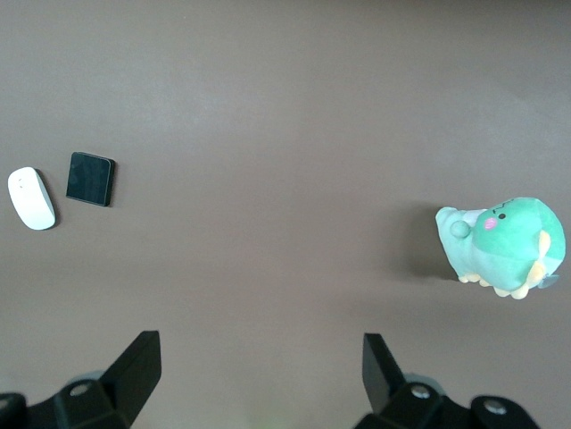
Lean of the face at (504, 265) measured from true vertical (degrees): 41°
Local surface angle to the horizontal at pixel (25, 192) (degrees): 5°
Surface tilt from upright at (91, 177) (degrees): 89°
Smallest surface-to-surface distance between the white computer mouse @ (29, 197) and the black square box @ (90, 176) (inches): 1.2 inches
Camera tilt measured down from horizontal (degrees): 82°
